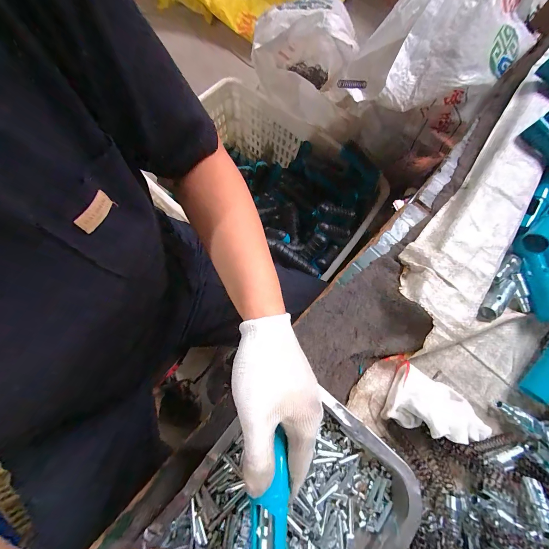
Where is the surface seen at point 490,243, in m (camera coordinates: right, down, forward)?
(0.281, -0.040, 0.328)

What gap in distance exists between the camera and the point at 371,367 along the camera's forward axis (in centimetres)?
31.6

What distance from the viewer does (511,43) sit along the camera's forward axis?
0.44 metres

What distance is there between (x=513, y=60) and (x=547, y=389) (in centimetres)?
56.8

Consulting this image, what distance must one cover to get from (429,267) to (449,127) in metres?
0.43

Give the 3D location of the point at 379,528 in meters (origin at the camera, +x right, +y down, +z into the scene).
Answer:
(0.099, 0.237, 0.253)

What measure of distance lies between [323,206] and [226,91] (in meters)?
0.54

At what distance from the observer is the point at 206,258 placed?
40.1cm

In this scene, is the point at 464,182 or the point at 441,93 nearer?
the point at 464,182

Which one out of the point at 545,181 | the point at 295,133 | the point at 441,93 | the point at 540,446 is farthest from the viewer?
the point at 295,133

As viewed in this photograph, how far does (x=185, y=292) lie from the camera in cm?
42.7

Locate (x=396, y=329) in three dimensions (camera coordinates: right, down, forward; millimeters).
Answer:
(150, 67, 319)

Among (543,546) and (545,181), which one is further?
(545,181)

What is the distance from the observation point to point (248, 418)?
0.650 feet

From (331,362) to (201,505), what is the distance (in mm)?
185

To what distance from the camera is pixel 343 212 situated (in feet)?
2.01

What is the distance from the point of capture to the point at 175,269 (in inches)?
16.06

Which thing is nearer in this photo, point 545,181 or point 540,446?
point 540,446

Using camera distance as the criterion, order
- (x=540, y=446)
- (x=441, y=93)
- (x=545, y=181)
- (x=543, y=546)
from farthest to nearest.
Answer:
(x=441, y=93)
(x=545, y=181)
(x=540, y=446)
(x=543, y=546)

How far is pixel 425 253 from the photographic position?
332 millimetres

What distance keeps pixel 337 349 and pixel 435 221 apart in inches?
9.44

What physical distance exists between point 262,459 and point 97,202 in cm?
22.2

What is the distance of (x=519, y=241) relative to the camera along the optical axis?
0.34m
